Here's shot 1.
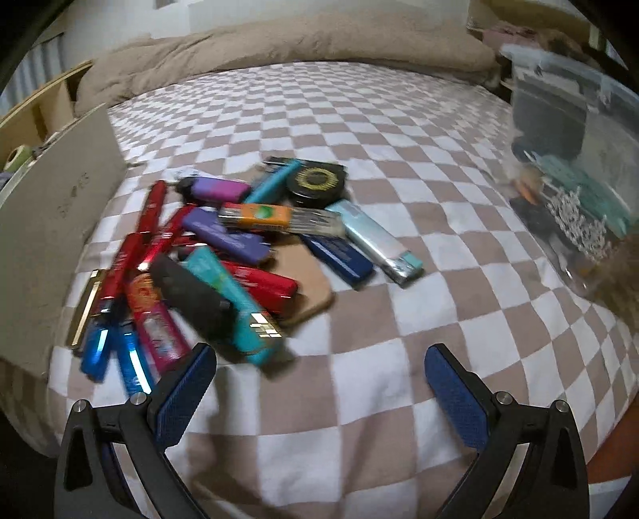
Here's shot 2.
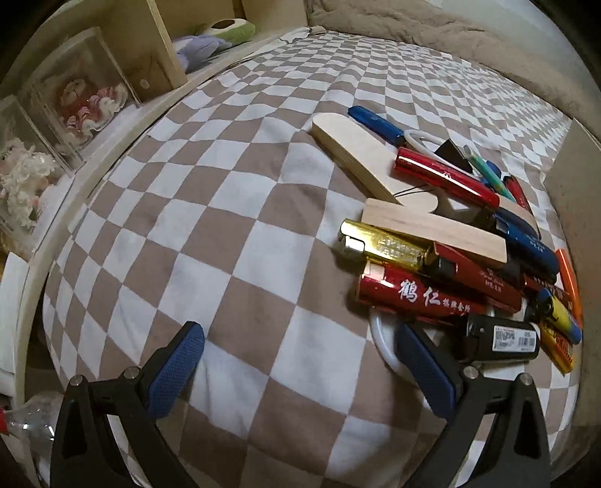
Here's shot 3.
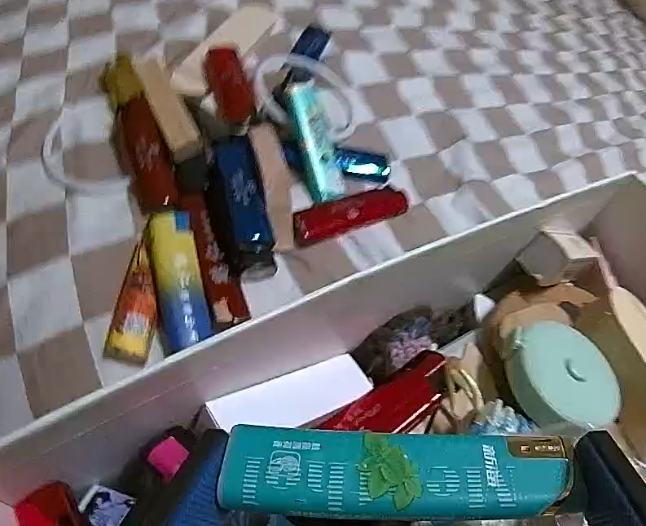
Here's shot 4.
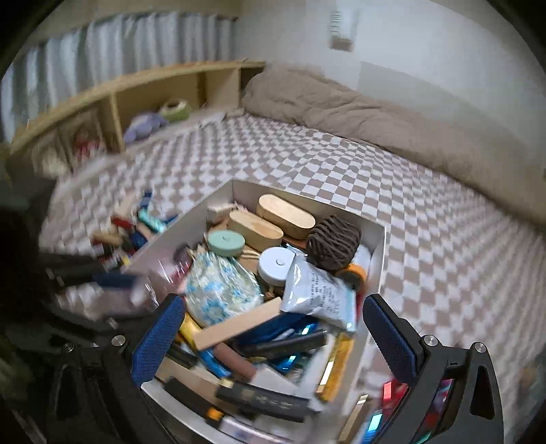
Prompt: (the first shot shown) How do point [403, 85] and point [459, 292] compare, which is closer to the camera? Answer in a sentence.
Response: From the camera's viewpoint, the closer of point [403, 85] and point [459, 292] is point [459, 292].

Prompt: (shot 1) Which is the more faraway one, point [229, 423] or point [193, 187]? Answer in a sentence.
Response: Measured from the camera, the farther of point [229, 423] and point [193, 187] is point [193, 187].

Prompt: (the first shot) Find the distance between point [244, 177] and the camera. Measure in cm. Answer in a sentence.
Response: The picture puts point [244, 177] at a depth of 21.5 centimeters.

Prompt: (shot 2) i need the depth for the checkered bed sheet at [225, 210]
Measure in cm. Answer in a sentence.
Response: The z-distance from the camera to the checkered bed sheet at [225, 210] is 14.6 centimeters.

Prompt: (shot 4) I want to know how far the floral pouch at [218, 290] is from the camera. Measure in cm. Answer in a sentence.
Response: The floral pouch at [218, 290] lies at roughly 21.6 centimeters from the camera.

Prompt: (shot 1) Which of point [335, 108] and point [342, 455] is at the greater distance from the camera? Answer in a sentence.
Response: Measured from the camera, the farther of point [335, 108] and point [342, 455] is point [335, 108].

